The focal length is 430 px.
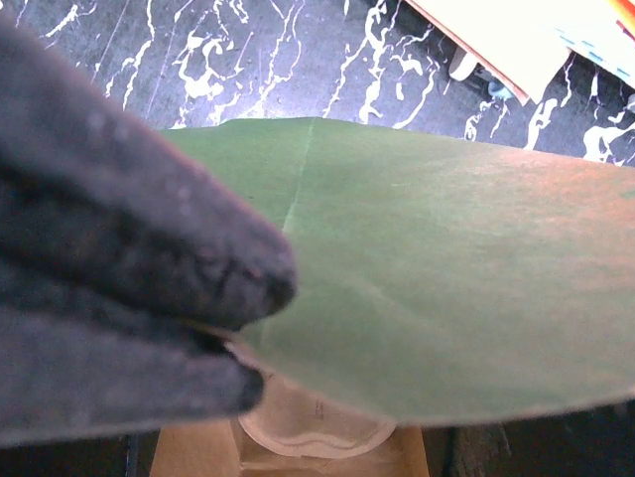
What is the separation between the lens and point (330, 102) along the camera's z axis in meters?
0.307

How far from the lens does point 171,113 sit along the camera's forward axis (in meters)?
0.295

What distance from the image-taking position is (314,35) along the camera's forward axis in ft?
0.988

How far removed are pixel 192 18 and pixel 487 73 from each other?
0.683 ft

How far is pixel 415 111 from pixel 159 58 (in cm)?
18.3

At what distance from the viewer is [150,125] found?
29.5 centimetres

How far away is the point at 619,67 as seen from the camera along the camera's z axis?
0.920 feet

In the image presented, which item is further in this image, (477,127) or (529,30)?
(477,127)

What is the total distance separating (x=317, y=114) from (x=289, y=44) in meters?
0.051

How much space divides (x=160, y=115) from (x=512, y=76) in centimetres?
23.7

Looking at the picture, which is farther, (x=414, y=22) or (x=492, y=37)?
(x=414, y=22)

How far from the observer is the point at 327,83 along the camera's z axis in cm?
30.6

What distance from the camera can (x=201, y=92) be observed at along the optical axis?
29.6 cm

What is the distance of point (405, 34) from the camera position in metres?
0.308

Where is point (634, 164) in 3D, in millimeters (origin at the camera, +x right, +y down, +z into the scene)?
(252, -59, 340)

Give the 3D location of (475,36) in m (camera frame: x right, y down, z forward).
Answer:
(0.101, -0.129, 0.274)

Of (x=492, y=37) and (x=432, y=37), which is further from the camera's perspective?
(x=432, y=37)
